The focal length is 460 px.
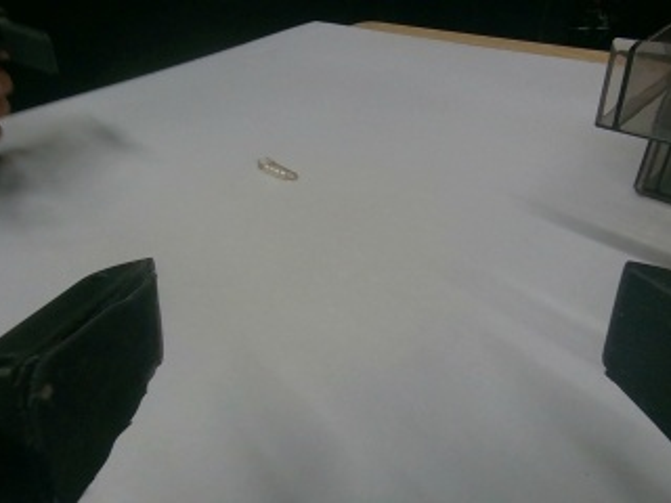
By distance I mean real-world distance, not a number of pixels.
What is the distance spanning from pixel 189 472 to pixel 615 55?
7.83 inches

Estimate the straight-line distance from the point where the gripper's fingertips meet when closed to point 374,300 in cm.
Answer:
9.3

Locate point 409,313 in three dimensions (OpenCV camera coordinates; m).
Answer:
(0.032, 0.026, 0.196)

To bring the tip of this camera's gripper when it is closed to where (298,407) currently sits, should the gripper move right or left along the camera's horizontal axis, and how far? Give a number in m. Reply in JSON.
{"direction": "left", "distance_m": 0.022}

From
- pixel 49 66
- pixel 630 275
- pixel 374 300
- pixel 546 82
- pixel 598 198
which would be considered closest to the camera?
pixel 630 275

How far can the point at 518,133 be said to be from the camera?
31.3cm

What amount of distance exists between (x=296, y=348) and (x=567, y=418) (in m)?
0.101

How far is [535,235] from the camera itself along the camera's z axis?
22.5 cm

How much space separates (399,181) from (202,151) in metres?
0.162

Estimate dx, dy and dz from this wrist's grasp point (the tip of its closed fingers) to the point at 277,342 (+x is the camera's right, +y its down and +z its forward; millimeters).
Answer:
(-33, 32, 80)

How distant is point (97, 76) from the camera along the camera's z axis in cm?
54.8

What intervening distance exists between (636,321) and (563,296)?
0.117m

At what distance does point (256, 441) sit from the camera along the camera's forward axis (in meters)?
0.158

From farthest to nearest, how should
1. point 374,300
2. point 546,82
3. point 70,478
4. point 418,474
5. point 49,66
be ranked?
point 546,82 → point 49,66 → point 374,300 → point 418,474 → point 70,478

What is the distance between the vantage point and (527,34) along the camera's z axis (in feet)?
4.656

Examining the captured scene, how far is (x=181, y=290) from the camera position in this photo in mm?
226

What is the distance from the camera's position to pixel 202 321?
20.7 cm

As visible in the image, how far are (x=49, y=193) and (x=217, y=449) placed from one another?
0.261 m

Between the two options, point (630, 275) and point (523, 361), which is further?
point (523, 361)

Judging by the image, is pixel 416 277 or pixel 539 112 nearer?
pixel 416 277

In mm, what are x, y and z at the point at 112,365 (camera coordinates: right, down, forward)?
(-34, 18, 70)

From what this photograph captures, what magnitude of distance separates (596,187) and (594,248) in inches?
2.18

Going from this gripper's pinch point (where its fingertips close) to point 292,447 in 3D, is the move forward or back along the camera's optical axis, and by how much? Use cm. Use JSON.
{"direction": "forward", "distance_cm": 4.2}

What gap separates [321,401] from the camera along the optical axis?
0.549 ft

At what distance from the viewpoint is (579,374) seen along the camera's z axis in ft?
0.535

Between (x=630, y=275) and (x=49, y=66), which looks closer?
(x=630, y=275)

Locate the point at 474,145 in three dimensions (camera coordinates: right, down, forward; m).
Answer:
(0.094, -0.071, 0.306)
